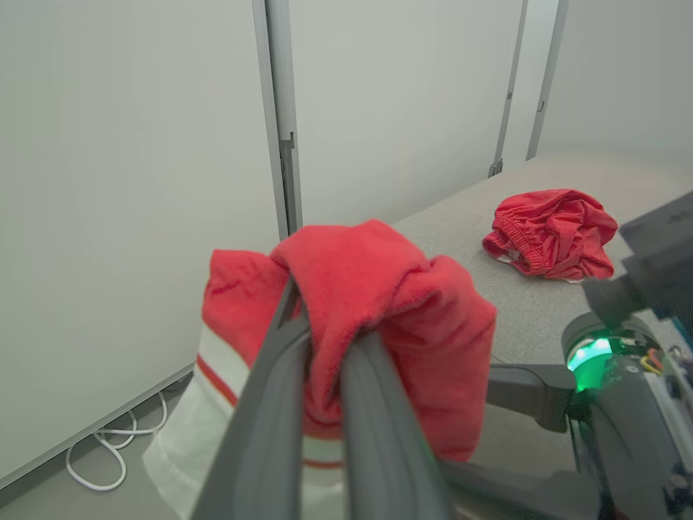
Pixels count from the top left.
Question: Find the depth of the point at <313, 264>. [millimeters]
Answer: I'd estimate 86 mm.

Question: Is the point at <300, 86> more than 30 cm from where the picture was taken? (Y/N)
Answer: Y

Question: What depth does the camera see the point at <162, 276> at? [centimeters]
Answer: The point at <162, 276> sits about 62.4 cm away.

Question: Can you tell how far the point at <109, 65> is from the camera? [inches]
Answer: 18.0 in or so.

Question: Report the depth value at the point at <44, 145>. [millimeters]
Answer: 434 mm or so.

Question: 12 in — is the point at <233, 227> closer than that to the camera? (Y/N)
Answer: N

